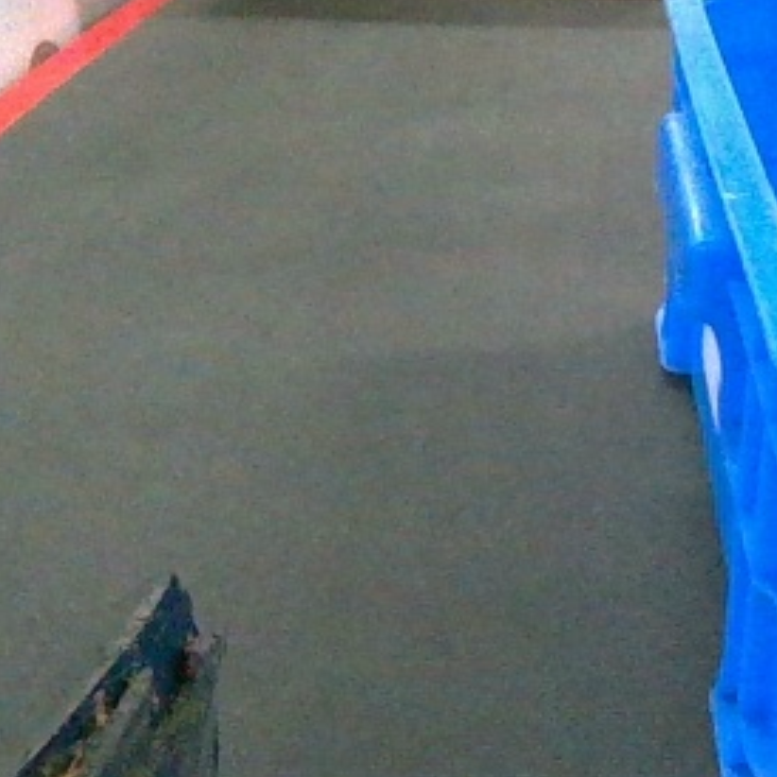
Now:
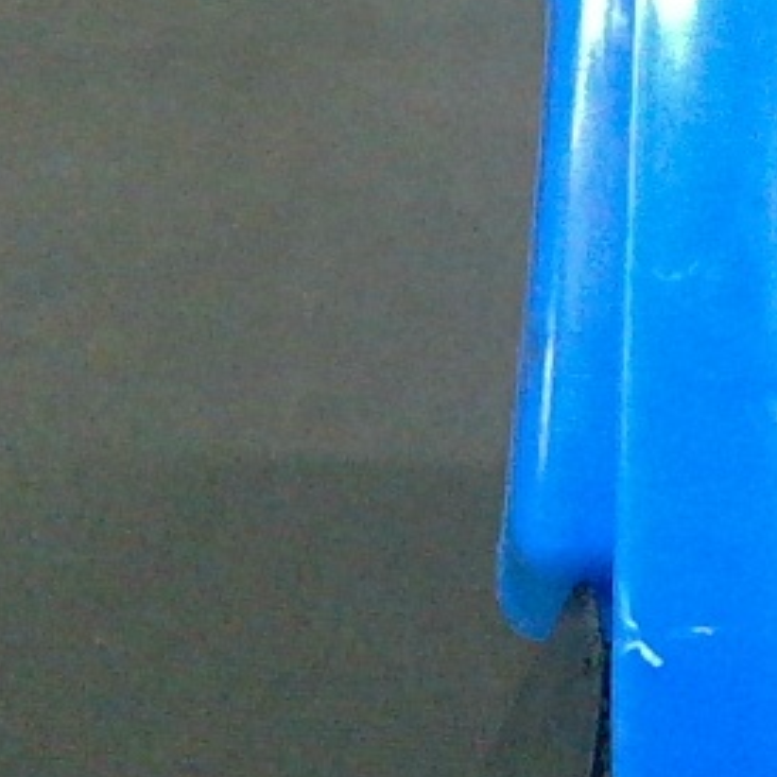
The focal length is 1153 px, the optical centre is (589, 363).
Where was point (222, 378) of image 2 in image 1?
[344, 487]
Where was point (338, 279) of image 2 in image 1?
[445, 411]
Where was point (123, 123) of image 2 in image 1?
[234, 304]
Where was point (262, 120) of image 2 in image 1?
[361, 299]
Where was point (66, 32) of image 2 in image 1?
[177, 243]
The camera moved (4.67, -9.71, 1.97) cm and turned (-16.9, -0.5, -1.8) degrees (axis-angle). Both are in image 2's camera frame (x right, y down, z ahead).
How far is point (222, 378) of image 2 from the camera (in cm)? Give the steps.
Match in image 1: (344, 487)
Lens distortion: small
Without the rotation = (344, 487) rotated by (16.9, 0.5, 1.8) degrees = (353, 136)
Parallax in y = 136 - 378 = -242 px
Pixels from centre = 136 - 363 = -227 px
Depth = (focal length * move down - pixels from centre * move ahead) / parallax = (1153 * (-9.71) - (-227) * 1.97) / (-242) = (-11195.63 - (-447.19)) / (-242) = -10748.44 / (-242) = 44.4 cm
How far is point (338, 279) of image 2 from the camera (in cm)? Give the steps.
Match in image 1: (445, 411)
Lens distortion: small
Without the rotation = (445, 411) rotated by (16.9, 0.5, 1.8) degrees = (455, 60)
Parallax in y = 60 - 279 = -219 px
Pixels from centre = 60 - 363 = -303 px
Depth = (focal length * move down - pixels from centre * move ahead) / parallax = (1153 * (-9.71) - (-303) * 1.97) / (-219) = (-11195.63 - (-596.91)) / (-219) = -10598.72 / (-219) = 48.4 cm
